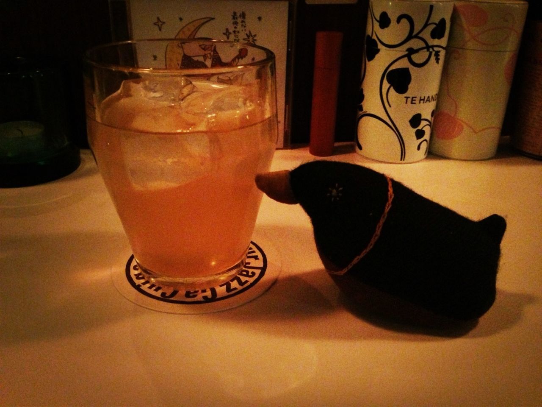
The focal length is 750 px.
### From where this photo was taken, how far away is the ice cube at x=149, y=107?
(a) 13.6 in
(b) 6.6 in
(a)

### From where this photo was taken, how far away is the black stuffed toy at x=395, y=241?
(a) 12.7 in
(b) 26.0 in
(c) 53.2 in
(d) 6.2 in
(a)

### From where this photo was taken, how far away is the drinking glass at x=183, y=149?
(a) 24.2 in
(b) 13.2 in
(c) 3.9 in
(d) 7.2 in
(b)

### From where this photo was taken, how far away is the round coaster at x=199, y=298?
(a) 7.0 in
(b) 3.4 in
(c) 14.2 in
(c)

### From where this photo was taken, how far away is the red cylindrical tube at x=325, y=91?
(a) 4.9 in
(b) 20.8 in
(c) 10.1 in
(b)

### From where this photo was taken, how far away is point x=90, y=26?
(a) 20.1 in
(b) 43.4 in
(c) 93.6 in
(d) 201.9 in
(a)

